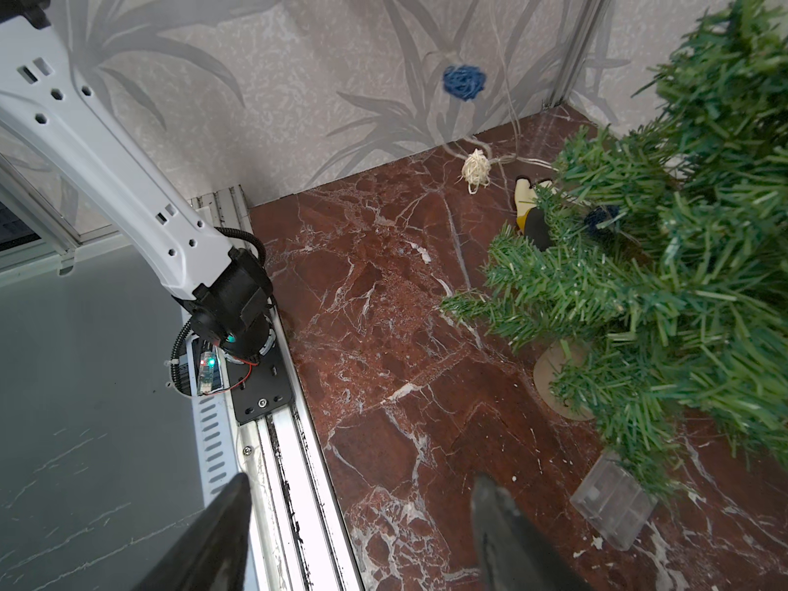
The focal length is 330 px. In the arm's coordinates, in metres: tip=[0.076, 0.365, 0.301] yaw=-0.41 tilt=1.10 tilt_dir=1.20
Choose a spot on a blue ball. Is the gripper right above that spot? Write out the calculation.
Blue ball: pixel (600, 218)
Where the gripper would land: (382, 538)
Gap right in the picture: about 0.157 m
Gap up in the picture: about 0.160 m
Picture right, in the arm's axes = (cos(yaw), sin(yaw)) = (cos(-0.41), sin(-0.41)) = (0.917, -0.399)
Picture up, in the arm's axes = (-sin(yaw), cos(yaw)) = (0.399, 0.917)
Move = gap right * picture right + gap up * picture up = 0.157 * (0.917, -0.399) + 0.160 * (0.399, 0.917) = (0.208, 0.084) m
New position = tip + move = (0.076, 0.365) + (0.208, 0.084) = (0.284, 0.449) m
Length of the move = sqrt(0.208^2 + 0.084^2) = 0.224 m
Lined up (within 0.02 m)? 0.224 >= 0.02, so no
